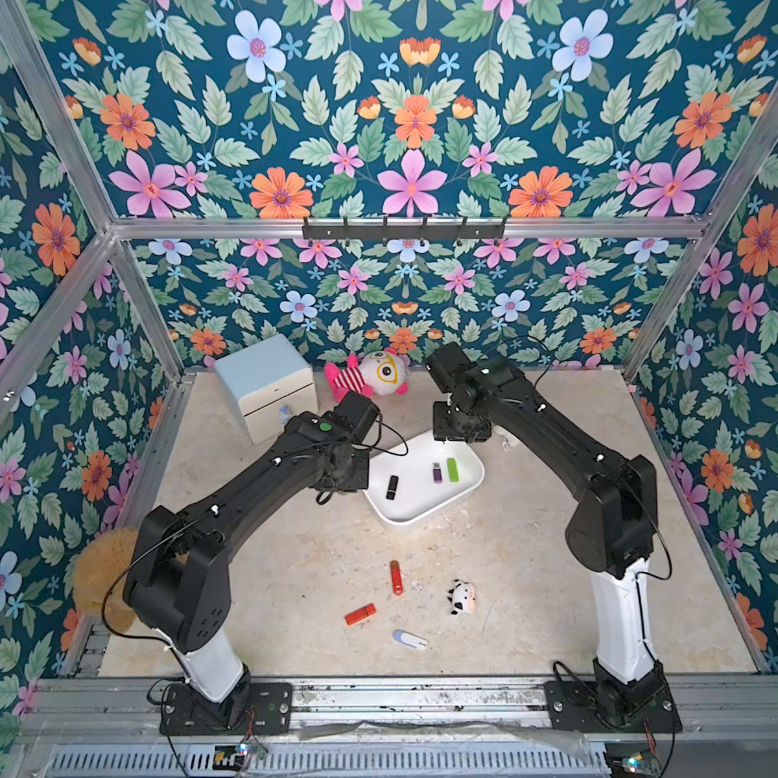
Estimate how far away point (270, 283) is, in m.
1.08
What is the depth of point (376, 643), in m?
0.82
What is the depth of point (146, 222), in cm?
95.4
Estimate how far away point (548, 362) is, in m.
1.26
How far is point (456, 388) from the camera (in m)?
0.69
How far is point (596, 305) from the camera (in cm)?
112.2
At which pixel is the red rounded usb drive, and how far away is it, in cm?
(395, 566), 90.1 cm
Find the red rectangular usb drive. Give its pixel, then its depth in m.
(367, 611), 0.849 m
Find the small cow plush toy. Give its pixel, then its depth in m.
(462, 597), 0.843 m
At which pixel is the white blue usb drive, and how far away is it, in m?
(402, 636), 0.819 m
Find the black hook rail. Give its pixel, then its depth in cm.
(311, 232), 94.1 cm
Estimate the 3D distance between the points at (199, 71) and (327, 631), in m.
0.95
